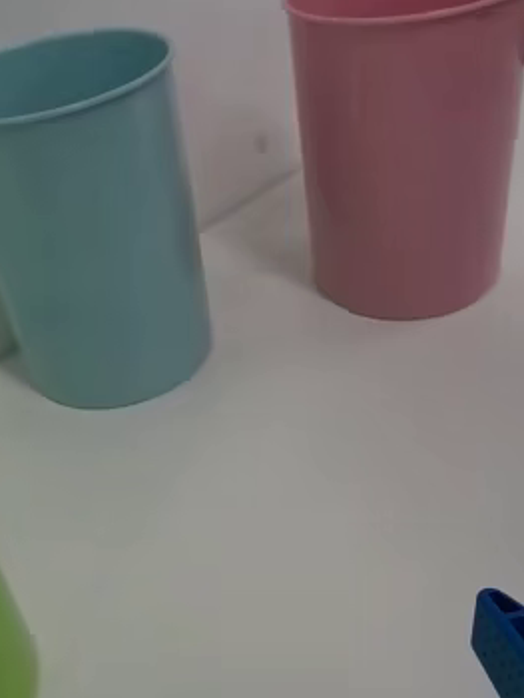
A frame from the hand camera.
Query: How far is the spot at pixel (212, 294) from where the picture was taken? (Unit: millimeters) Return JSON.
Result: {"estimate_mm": 688}
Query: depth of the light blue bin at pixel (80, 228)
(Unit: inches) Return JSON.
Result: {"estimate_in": 19.2}
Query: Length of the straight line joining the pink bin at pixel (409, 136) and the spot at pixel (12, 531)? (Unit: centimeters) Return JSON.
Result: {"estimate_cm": 36.8}
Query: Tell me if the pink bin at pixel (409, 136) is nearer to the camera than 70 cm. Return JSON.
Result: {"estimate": true}
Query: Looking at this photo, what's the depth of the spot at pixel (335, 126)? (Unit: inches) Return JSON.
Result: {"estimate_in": 21.8}
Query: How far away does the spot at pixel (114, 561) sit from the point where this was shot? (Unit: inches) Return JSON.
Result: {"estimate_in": 18.2}
